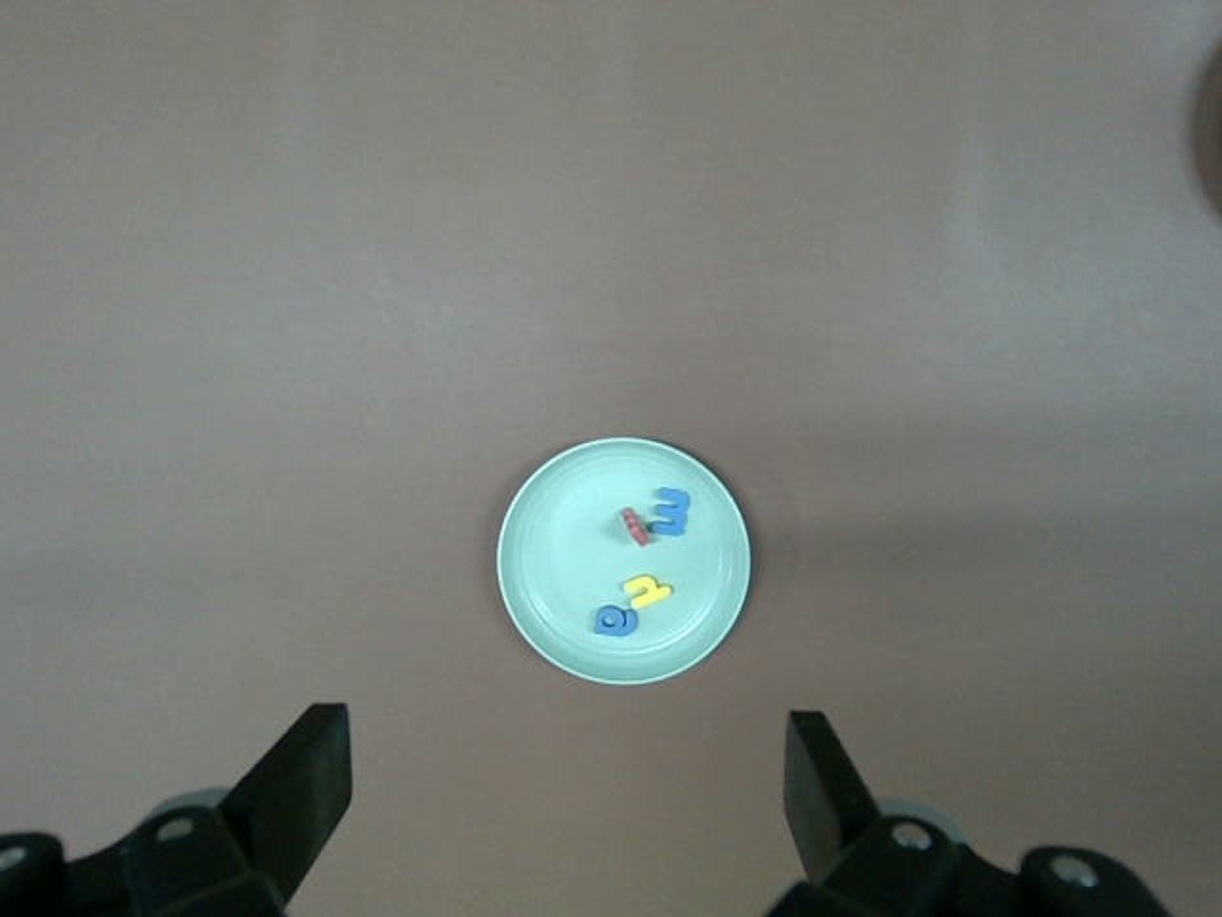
(1) For my lab report, what is the width of the green plate? No need to be exact. Say it as you would aloud.
Solution: Eight inches
